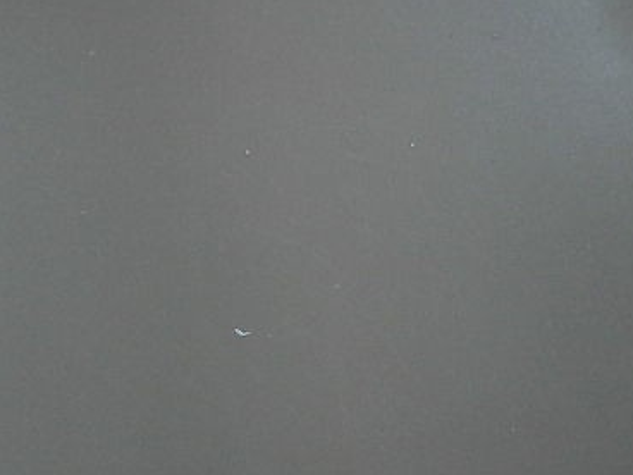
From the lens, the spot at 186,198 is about 41 cm away.
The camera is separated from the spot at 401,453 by 38 cm.
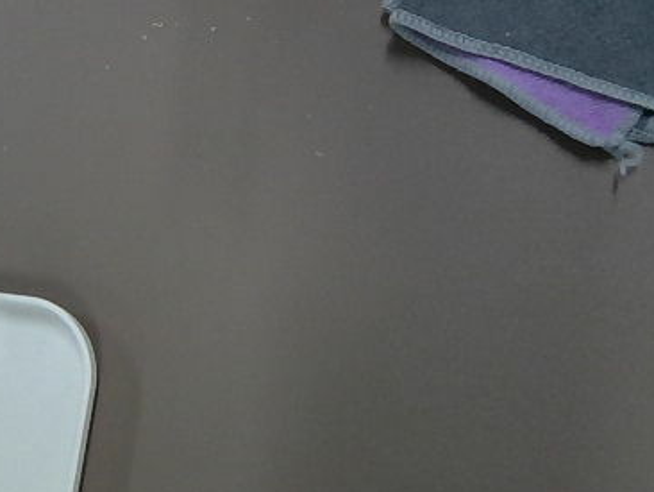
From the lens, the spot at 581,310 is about 32 cm away.
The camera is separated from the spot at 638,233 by 32 cm.
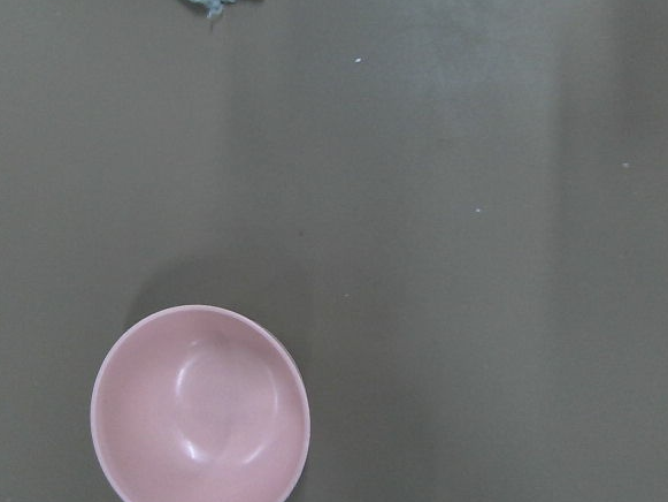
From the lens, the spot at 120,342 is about 32 cm away.
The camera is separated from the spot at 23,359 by 39 cm.
